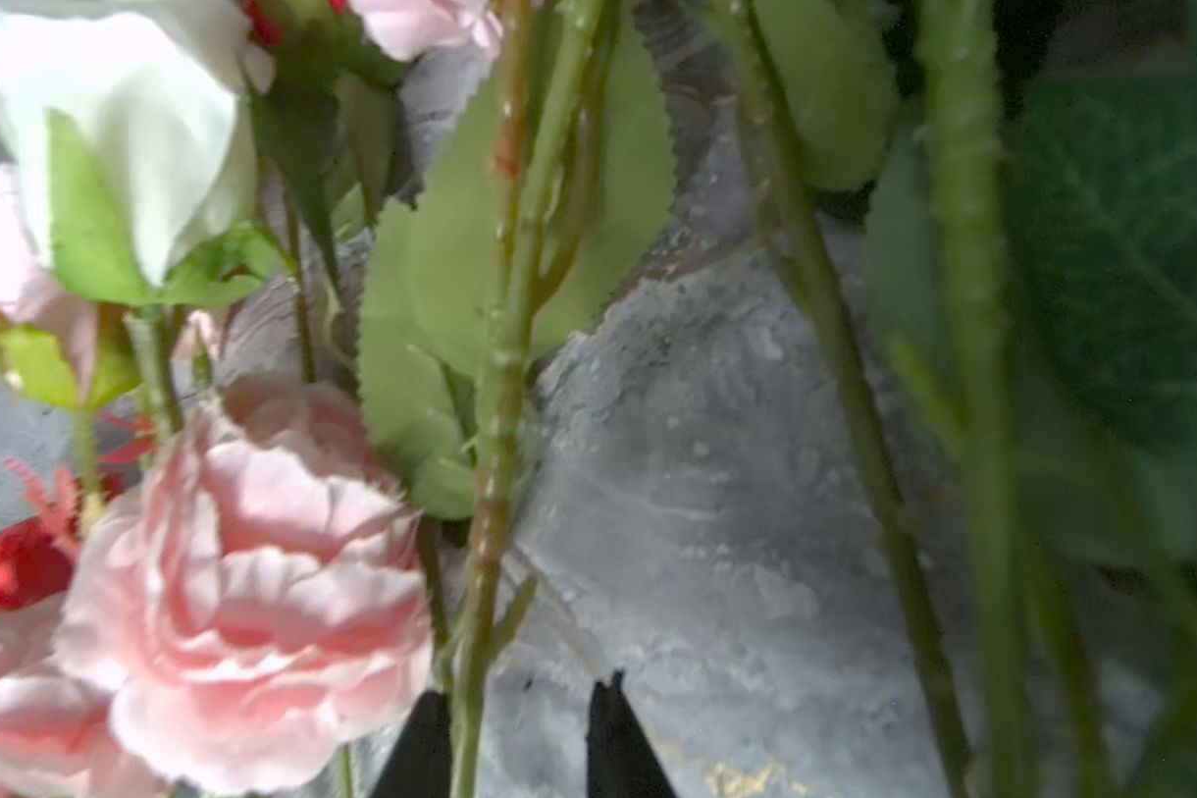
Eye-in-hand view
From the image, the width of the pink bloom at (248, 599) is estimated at 5.9 centimeters.
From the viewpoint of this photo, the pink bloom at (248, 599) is 11.0 centimeters away.
